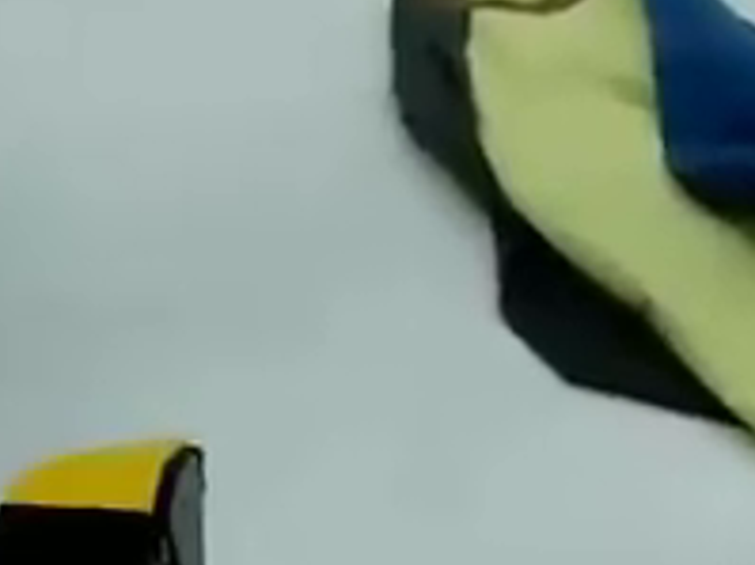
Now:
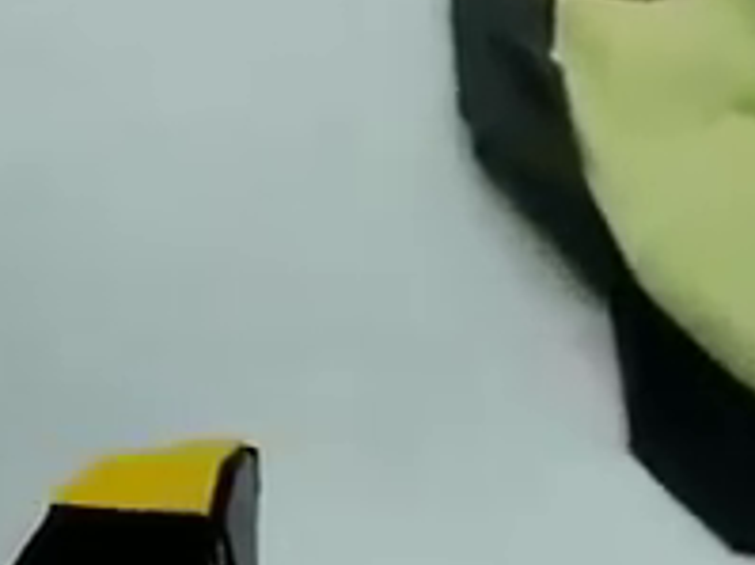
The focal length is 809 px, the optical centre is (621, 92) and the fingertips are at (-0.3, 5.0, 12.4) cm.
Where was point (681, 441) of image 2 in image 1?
[548, 321]
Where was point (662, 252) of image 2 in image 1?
[536, 188]
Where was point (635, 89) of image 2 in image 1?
[529, 80]
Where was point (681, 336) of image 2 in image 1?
[552, 250]
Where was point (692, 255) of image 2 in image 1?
[561, 194]
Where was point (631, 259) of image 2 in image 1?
[514, 192]
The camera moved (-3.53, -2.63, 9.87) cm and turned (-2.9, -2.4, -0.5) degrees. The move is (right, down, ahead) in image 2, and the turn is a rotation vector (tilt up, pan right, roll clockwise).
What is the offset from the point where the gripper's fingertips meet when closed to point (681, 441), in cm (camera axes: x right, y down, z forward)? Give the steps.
In image 1: (548, 321)
Lens distortion: too large to triangulate
Depth ≈ 20.4 cm
Right of the camera ≈ 1.6 cm
Down from the camera ≈ 9.5 cm
Offset = (right, down, depth) − fingertips = (1.6, 9.5, 20.4) − (-0.3, 5.0, 12.4) = (1.9, 4.5, 8.0) cm
Between the fingers? no
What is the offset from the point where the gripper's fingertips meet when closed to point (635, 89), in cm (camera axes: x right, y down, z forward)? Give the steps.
In image 1: (529, 80)
Lens distortion: small
Without the rotation = (529, 80) rotated by (2.9, 2.4, 0.5) degrees = (563, 38)
Disparity in x = 563 − 635 = -72 px
Pixels from centre = 563 − 621 = -58 px
Depth = (focal length × move right − pixels from centre × move ahead) / disparity = (809 × (-3.53) − (-58) × 9.87) / (-72) = (-2855.77 − (-572.46)) / (-72) = -2283.31 / (-72) = 31.7 cm
Right of the camera = (x − centre x) × depth / focal length = (635 − 621) × 31.7 / 809 = 0.5 cm
Down from the camera = (y − centre y) × depth / focal length = (89 − 92) × 31.7 / 809 = -0.1 cm
Offset = (right, down, depth) − fingertips = (0.5, -0.1, 31.7) − (-0.3, 5.0, 12.4) = (0.8, -5.1, 19.3) cm
Between the fingers? no
